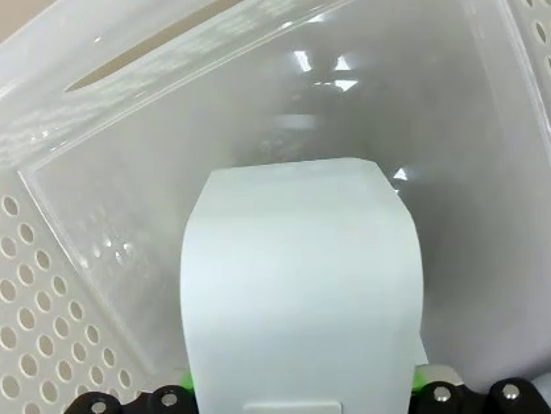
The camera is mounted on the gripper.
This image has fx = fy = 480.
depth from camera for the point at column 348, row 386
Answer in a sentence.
It's about 9.0 cm away.
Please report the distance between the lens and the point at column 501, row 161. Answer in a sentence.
It's roughly 15.3 cm from the lens.
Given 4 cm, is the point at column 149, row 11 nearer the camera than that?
Nope
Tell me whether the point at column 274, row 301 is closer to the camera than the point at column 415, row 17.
Yep
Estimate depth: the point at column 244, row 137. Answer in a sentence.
It's 15.8 cm away.
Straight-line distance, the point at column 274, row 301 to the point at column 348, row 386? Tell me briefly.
Roughly 2.5 cm in a straight line.
